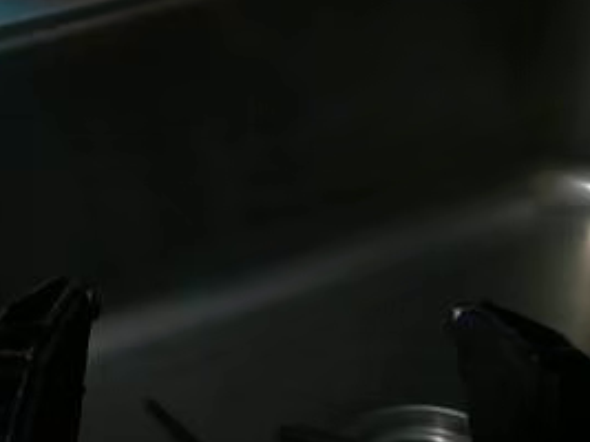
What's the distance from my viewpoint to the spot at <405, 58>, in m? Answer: 0.484 m
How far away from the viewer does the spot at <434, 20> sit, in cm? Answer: 48.2 cm
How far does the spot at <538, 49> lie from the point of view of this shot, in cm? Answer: 51.7 cm
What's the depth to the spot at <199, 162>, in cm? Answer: 46.1 cm
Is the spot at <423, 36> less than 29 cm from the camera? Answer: No
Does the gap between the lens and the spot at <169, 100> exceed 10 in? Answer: Yes
